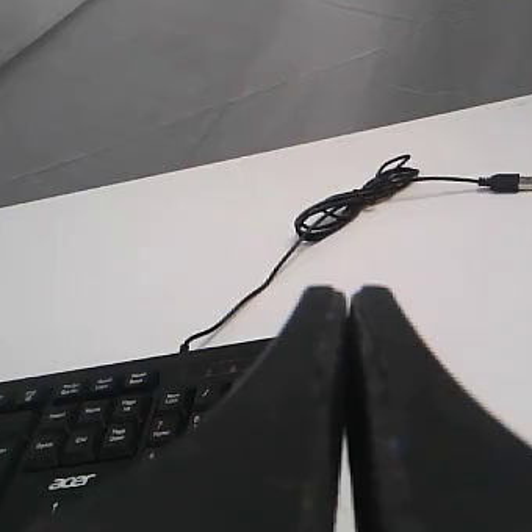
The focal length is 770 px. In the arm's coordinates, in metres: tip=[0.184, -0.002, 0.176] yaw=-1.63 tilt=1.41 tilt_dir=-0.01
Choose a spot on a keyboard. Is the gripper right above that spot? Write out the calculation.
Keyboard: pixel (10, 456)
Going straight down, the gripper lands: below the image
Error right in the image ≈ -0.204 m
Error up in the image ≈ 0.171 m
Image right, in the arm's axes = (cos(yaw), sin(yaw)) = (cos(-1.63), sin(-1.63)) = (-0.059, -0.998)
Image up, in the arm's axes = (-sin(yaw), cos(yaw)) = (0.998, -0.059)
Move = error right * image right + error up * image up = -0.204 * (-0.059, -0.998) + 0.171 * (0.998, -0.059) = (0.183, 0.194) m
Goal = tip + move = (0.184, -0.002) + (0.183, 0.194) = (0.367, 0.192) m
Length of the move = sqrt(0.183^2 + 0.194^2) = 0.267 m
Lined up (within 0.02 m)? 0.267 >= 0.02, so no
